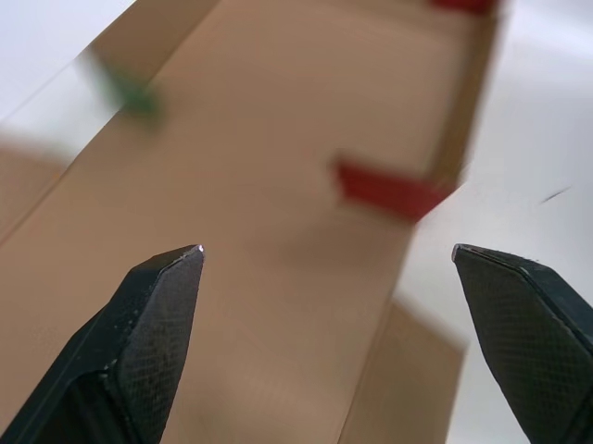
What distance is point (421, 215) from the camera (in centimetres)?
20.9

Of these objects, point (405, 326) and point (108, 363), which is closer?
point (108, 363)

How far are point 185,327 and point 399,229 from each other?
0.526 ft

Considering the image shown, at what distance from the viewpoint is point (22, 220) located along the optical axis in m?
0.227

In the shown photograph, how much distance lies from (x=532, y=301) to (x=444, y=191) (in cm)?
12.7

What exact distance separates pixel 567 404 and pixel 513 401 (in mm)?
17

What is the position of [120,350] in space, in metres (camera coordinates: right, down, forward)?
(-0.028, 0.020, 0.057)

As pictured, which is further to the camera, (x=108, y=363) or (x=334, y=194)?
(x=334, y=194)

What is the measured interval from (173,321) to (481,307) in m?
0.072

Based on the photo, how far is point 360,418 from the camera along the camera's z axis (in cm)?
17.3

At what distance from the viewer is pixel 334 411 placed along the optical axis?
17.4cm

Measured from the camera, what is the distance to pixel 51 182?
237 millimetres

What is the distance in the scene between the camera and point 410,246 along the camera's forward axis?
21.6 centimetres

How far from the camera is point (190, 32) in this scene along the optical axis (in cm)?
31.4

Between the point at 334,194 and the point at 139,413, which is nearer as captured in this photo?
the point at 139,413

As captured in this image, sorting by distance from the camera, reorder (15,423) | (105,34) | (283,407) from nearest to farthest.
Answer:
(15,423)
(283,407)
(105,34)

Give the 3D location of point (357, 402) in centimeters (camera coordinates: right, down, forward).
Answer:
(2.9, 8.8, 17.6)

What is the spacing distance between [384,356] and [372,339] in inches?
0.40

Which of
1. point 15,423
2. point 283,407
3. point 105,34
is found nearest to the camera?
point 15,423

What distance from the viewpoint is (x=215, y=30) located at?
1.032 feet

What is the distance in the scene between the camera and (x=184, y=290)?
85 millimetres

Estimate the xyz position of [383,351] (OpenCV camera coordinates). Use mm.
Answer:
(44, 67, 186)
